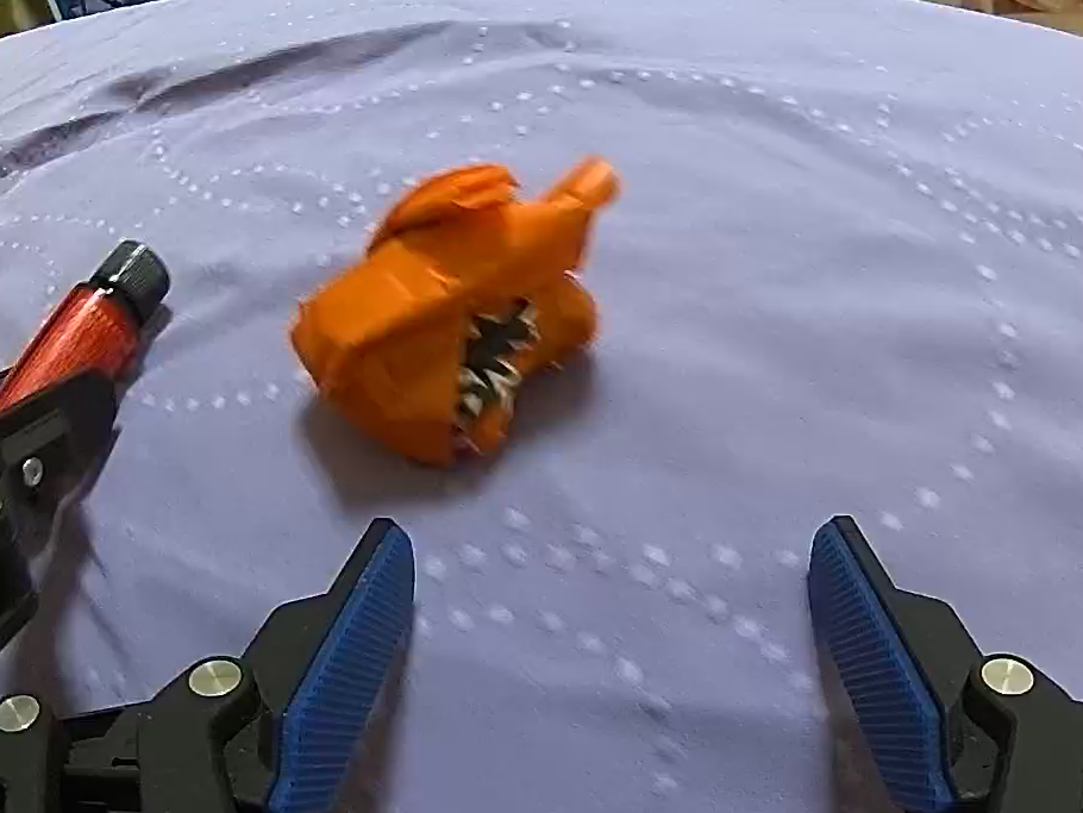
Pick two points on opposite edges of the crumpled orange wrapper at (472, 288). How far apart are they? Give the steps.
Physical size ≈ 4.4 cm
Edge pixels: (387, 214), (562, 366)
Size in pixels = √((562 − 387)² + (366 − 214)²) = 232 px
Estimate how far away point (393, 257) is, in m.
0.128
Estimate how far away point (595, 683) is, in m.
0.109
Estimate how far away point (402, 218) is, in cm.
13.0
